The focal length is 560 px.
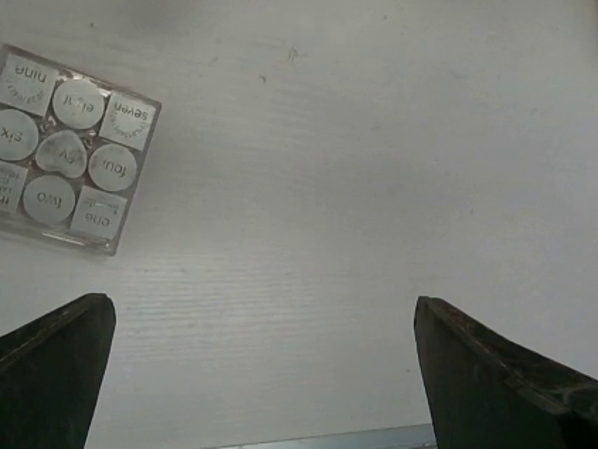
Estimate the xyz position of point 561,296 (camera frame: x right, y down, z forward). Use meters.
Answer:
(0.178, 0.049, 0.380)

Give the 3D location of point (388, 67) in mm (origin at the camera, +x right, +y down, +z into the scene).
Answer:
(47, -83, 298)

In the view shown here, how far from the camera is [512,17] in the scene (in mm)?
330

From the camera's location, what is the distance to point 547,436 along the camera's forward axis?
0.074 m

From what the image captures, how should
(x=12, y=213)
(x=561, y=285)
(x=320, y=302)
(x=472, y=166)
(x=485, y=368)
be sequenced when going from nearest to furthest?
1. (x=485, y=368)
2. (x=12, y=213)
3. (x=320, y=302)
4. (x=472, y=166)
5. (x=561, y=285)

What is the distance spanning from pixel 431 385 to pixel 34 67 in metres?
0.196

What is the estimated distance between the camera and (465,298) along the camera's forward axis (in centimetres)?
34.3

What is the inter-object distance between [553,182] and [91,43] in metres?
0.286

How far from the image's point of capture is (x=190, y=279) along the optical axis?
0.266m

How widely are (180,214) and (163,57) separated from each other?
0.071 metres

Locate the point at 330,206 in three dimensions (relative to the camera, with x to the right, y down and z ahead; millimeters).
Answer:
(17, -9, 294)

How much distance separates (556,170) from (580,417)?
0.325 metres

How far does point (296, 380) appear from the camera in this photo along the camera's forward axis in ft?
0.983

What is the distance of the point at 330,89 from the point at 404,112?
0.047 m

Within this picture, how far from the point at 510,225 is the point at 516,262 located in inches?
0.99

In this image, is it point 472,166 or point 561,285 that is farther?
point 561,285

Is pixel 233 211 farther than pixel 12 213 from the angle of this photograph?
Yes

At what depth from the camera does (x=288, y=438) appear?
302 mm

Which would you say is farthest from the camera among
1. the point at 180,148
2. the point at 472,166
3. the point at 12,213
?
the point at 472,166

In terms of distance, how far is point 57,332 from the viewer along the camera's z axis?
0.113 meters

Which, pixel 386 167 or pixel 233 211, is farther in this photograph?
pixel 386 167

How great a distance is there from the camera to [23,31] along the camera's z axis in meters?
0.223

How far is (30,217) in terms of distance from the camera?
0.759ft
